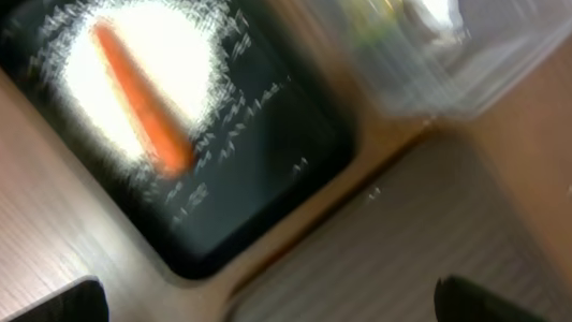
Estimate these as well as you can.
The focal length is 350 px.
> What distance is the point at (247, 47) from the camera at, in cm?
I'd estimate 30.5 centimeters.
> Where in the image can you see an orange carrot?
(138, 102)
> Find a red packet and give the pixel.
I can't see the red packet here.
